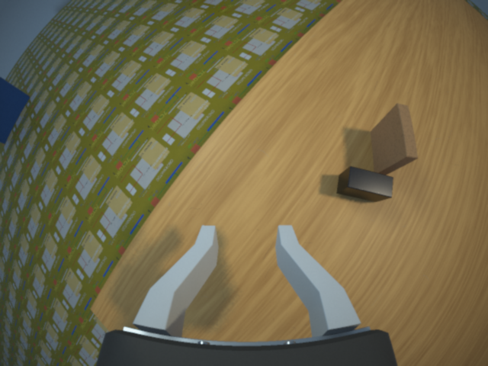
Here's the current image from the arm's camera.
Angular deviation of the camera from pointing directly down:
13 deg
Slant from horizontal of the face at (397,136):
90 deg
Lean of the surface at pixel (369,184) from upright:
90 deg
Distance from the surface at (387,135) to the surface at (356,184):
7.4cm
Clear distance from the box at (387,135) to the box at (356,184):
1.1cm
